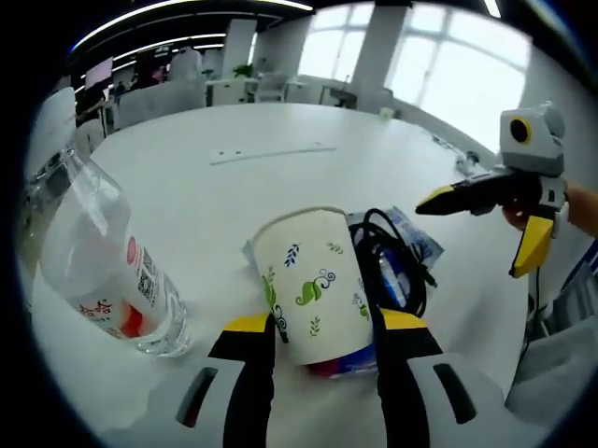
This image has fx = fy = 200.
Input: Which lies at a shorter distance from the camera: the spot at (x=277, y=77) or the spot at (x=286, y=330)? Answer in a sentence.
Output: That would be the spot at (x=286, y=330).
Input: I'd like to know which is nearer the camera: the spot at (x=307, y=130) or the spot at (x=469, y=343). Answer in a sentence.
Output: The spot at (x=469, y=343) is the nearer one.
Input: Which of these two is further from the camera: the spot at (x=368, y=217), the paper cup? Answer in a sentence.
Output: It's the spot at (x=368, y=217).
